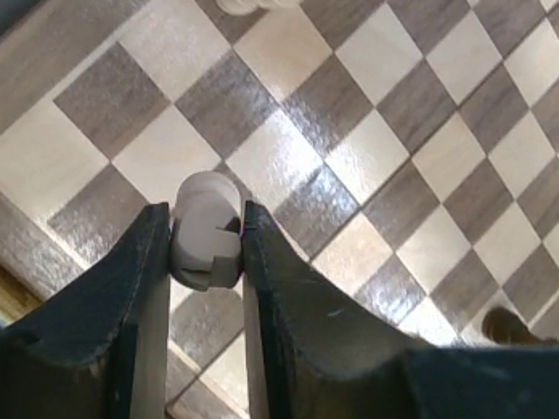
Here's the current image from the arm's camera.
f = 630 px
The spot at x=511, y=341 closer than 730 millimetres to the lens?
yes
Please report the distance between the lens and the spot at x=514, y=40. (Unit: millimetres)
Depth: 283 millimetres.
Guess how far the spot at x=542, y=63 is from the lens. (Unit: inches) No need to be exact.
Close to 12 inches.
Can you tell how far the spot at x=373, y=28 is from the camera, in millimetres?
Roughly 250 millimetres from the viewpoint.
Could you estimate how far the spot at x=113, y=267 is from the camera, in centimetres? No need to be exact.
I'd estimate 11 centimetres.
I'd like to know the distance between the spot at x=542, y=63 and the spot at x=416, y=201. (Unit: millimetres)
Best guess: 87 millimetres.
